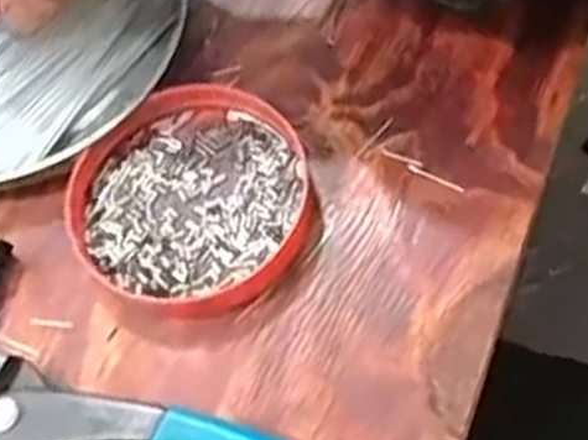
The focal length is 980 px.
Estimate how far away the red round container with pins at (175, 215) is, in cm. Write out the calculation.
Endpoints: (64, 201), (314, 201)
True span ~ 8.6 cm
Span in pixels = 314 - 64 = 250 px
Distance from the camera = focal length * true span / span in pixels = 980 * 8.6 / 250 = 33.7 cm
